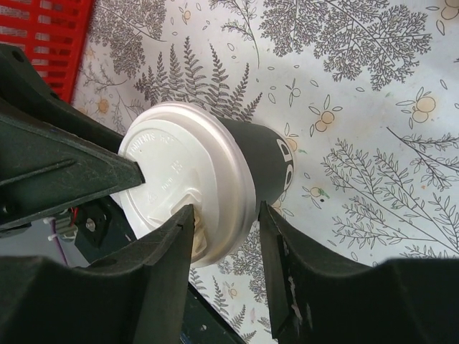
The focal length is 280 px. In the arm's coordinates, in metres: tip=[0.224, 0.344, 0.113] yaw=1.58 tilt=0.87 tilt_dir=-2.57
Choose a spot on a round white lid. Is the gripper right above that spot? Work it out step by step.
Round white lid: pixel (188, 157)
Spot straight below the gripper: (227, 211)
Error right in the image ~ -0.010 m
Error up in the image ~ 0.030 m
Image right, in the arm's axes = (cos(yaw), sin(yaw)) = (cos(1.58), sin(1.58)) = (-0.009, 1.000)
Image up, in the arm's axes = (-sin(yaw), cos(yaw)) = (-1.000, -0.009)
Move = error right * image right + error up * image up = -0.010 * (-0.009, 1.000) + 0.030 * (-1.000, -0.009) = (-0.030, -0.010) m
Target = tip + move = (0.224, 0.344) + (-0.030, -0.010) = (0.194, 0.334) m
Length of the move = sqrt((-0.030)**2 + (-0.010)**2) = 0.032 m
Lined up (within 0.02 m)? 0.032 >= 0.02, so no
